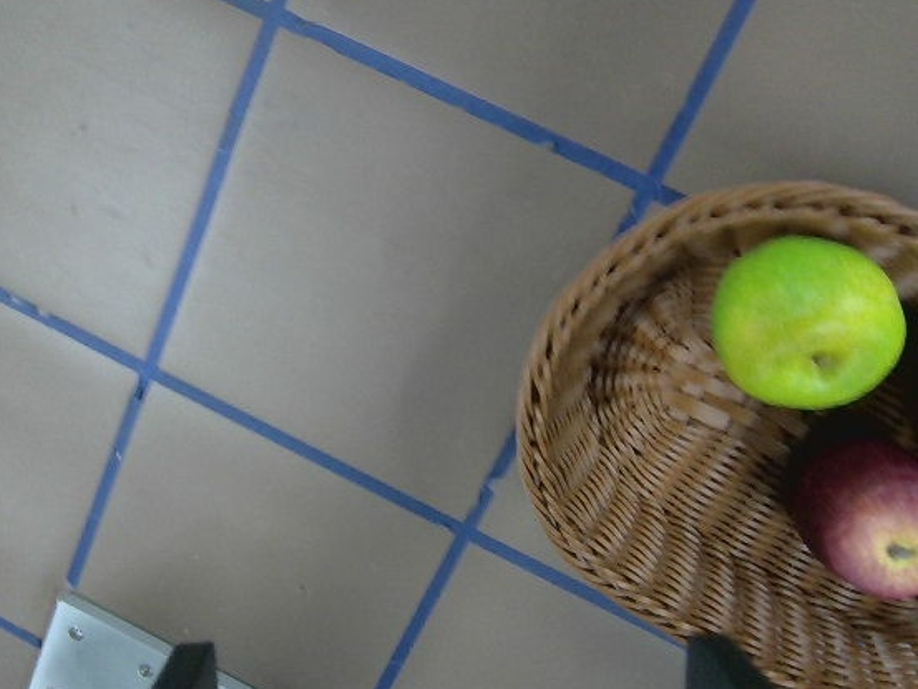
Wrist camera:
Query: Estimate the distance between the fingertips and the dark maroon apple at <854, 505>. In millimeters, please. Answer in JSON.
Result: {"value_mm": 316}
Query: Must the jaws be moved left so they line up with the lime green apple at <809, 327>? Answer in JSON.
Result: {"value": false}
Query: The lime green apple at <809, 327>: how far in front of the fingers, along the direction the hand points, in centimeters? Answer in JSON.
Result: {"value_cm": 19.9}
